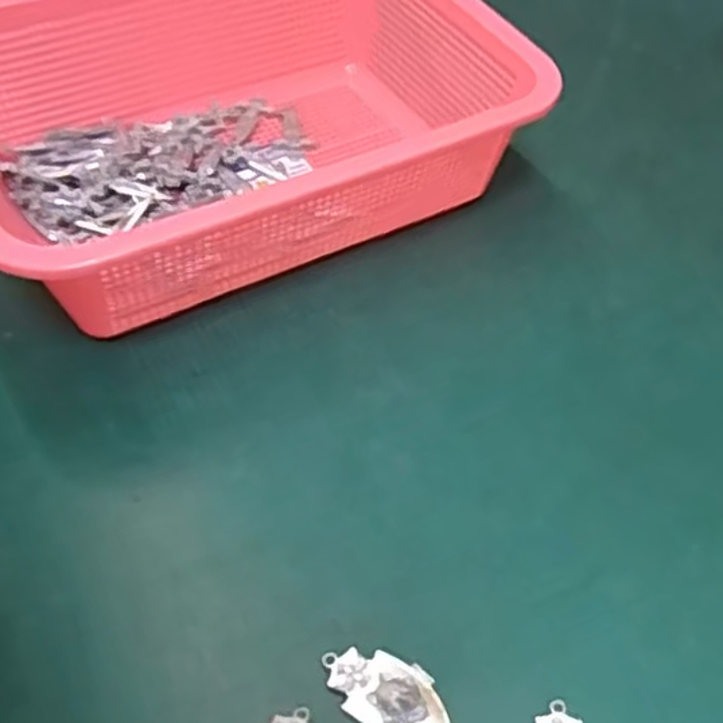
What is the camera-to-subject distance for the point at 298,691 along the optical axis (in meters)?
0.29

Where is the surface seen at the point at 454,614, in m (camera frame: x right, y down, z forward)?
(0.034, 0.092, 0.304)

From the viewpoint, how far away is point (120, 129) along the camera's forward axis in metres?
0.47

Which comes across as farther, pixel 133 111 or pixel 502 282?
pixel 133 111

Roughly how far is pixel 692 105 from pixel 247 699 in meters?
0.45

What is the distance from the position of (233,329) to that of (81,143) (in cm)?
13.6

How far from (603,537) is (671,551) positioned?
0.088ft

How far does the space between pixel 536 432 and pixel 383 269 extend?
0.393ft

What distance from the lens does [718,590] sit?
12.38 inches

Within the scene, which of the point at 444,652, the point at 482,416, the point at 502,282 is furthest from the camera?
the point at 502,282

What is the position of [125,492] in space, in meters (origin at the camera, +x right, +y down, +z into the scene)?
(-0.090, 0.052, 0.339)

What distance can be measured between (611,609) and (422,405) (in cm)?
11.7

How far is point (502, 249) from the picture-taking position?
43.9 centimetres

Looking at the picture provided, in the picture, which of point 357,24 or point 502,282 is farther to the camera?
point 357,24

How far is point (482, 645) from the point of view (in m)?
0.30

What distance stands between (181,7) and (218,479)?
0.861 feet

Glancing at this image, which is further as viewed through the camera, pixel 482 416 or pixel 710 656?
pixel 482 416

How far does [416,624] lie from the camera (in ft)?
0.99

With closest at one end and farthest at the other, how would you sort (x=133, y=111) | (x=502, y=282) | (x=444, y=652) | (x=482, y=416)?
(x=444, y=652), (x=482, y=416), (x=502, y=282), (x=133, y=111)

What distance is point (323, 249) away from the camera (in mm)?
429

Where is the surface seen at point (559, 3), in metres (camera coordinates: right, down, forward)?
(0.139, -0.245, 0.605)

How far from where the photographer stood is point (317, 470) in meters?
0.35

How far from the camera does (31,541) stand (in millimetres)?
324
